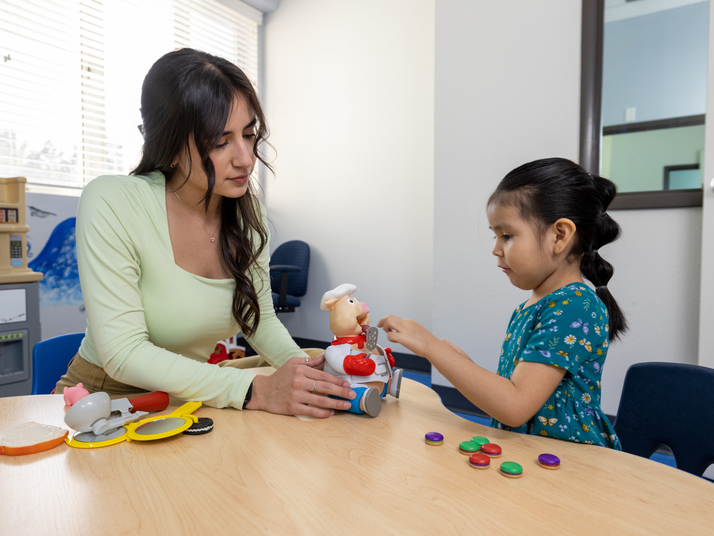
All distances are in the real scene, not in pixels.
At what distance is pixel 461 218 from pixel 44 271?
2337mm

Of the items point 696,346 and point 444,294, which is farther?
point 444,294

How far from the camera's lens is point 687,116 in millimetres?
1880

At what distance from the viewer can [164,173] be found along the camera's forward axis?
1.07 m

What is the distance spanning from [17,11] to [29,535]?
3081 mm

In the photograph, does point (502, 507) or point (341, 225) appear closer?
point (502, 507)

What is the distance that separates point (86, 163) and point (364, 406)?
2.88m

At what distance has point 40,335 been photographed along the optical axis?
2095mm

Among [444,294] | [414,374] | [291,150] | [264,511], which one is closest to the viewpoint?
[264,511]

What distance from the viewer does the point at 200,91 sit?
912mm

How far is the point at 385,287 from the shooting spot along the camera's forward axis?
11.2 ft

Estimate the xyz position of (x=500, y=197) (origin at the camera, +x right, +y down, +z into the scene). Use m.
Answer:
(0.31, -0.15, 1.03)

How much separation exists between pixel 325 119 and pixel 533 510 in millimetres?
3468

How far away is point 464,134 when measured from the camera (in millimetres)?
2330

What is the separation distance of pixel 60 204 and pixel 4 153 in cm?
37

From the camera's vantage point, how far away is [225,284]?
102 centimetres

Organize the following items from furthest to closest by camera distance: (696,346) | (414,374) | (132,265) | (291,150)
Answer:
(291,150)
(414,374)
(696,346)
(132,265)

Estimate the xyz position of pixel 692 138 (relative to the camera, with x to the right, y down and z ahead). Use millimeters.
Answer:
(1276, -492, 1867)

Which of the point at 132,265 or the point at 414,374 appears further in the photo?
the point at 414,374

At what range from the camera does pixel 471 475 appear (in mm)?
598

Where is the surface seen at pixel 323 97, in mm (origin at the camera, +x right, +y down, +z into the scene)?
(-264, -1314, 3674)

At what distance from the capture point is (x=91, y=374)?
101 cm

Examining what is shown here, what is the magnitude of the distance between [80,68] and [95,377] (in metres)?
2.61
